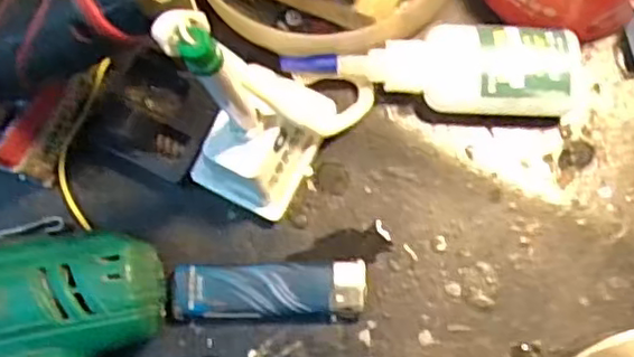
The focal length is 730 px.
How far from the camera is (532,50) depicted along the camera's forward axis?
308 millimetres

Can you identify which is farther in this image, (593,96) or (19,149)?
(593,96)

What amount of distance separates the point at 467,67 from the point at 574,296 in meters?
0.108

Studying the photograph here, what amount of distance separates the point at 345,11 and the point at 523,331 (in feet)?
0.516

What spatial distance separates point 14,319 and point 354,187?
14.8cm

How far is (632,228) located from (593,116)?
53 mm

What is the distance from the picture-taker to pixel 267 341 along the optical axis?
0.317m

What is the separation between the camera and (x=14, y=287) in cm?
28.5

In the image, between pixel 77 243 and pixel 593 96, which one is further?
pixel 593 96

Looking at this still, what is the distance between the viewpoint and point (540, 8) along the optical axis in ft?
1.027

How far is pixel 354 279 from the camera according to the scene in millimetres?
309

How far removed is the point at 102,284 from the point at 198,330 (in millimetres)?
56

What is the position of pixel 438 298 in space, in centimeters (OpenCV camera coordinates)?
(5.2, 5.2, 31.4)

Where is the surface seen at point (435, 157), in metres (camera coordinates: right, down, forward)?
(0.053, -0.010, 0.328)

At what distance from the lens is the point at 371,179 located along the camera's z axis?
325 millimetres

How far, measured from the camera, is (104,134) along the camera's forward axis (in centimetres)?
32.1

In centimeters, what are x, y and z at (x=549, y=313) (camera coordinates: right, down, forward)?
(10.0, 5.8, 31.2)

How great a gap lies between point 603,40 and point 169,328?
23.5cm

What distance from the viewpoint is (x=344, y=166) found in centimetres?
32.6

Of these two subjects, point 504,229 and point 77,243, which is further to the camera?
point 504,229

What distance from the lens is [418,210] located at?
32.3 centimetres
